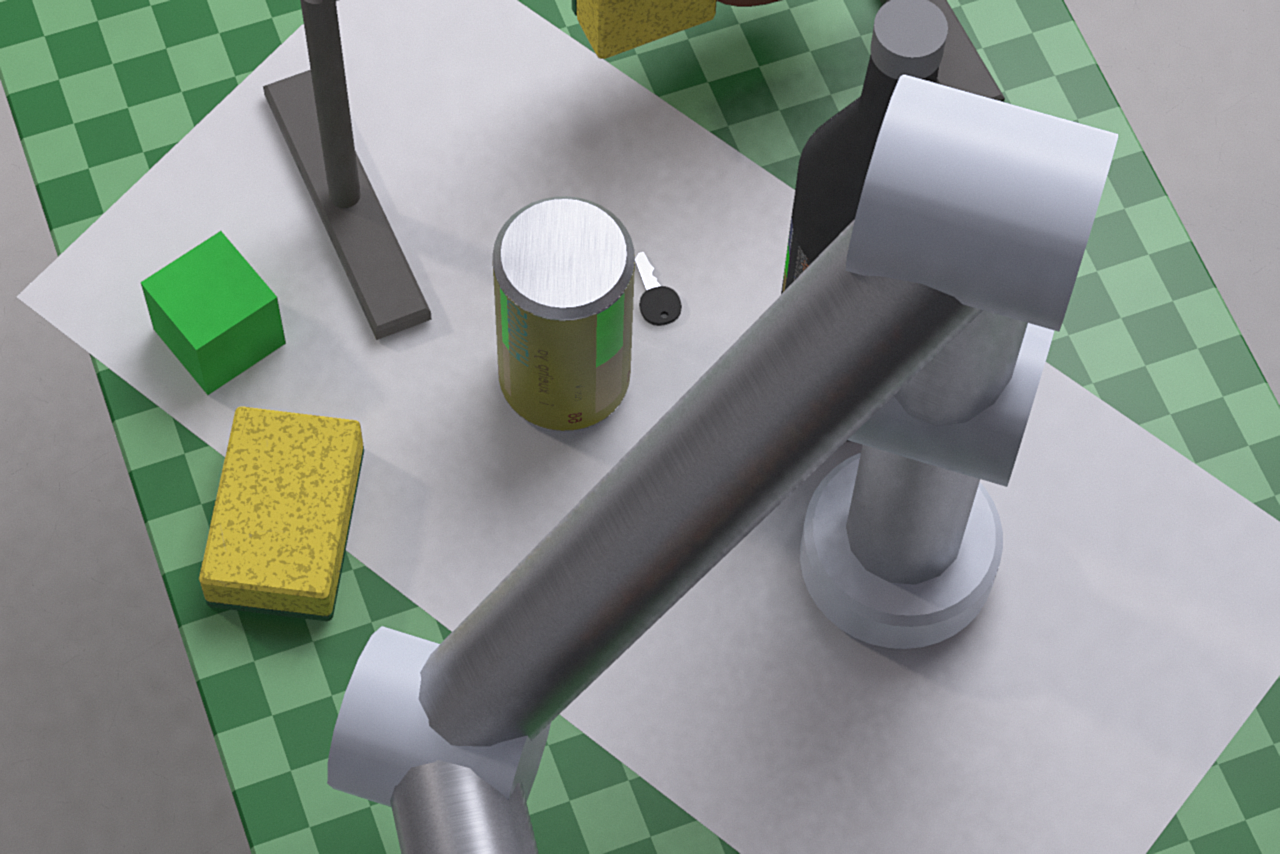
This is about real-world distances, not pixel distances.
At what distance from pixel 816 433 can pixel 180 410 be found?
46.3 cm

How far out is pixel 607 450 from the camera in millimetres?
1386

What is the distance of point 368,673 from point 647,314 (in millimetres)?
316

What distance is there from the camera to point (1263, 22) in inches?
90.37

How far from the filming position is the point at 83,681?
2014 millimetres

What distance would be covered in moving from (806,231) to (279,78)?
365mm

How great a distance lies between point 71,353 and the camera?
213.4 cm

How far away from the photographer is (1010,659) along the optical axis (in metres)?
1.341

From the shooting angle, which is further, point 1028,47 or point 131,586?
point 131,586

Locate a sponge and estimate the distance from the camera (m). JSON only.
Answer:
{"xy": [283, 514], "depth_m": 1.333}

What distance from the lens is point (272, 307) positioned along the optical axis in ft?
4.501

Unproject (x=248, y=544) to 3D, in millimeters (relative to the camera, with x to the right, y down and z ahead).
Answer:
(-185, 56, 1326)

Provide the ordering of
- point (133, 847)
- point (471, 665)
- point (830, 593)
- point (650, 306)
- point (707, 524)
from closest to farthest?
point (707, 524) < point (471, 665) < point (830, 593) < point (650, 306) < point (133, 847)

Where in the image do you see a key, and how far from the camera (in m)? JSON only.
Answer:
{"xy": [656, 296], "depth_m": 1.423}

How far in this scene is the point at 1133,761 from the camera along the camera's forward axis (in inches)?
51.91

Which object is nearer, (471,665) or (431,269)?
(471,665)

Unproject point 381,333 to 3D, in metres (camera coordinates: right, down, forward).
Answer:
(-0.129, -0.047, 1.406)

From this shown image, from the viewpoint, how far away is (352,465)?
134.8cm

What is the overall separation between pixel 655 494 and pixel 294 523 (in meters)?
0.314
